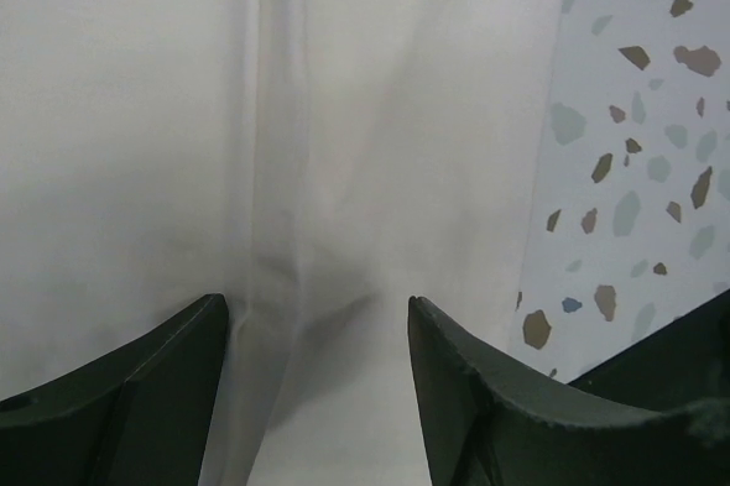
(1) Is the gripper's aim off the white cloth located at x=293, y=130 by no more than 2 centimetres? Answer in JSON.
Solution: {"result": false}
